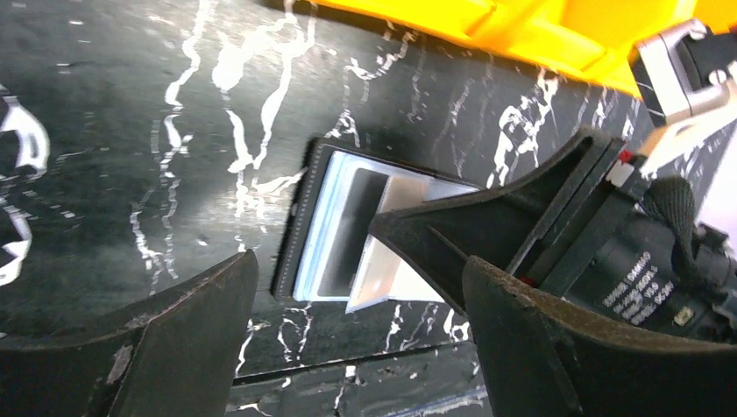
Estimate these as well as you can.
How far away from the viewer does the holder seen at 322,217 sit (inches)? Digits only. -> 9.2
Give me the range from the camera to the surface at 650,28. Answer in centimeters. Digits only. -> 25.1
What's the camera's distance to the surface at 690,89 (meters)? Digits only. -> 0.160
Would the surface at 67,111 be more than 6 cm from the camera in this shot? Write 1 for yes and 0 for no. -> 1
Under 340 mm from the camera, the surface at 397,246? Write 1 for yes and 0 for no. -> 1
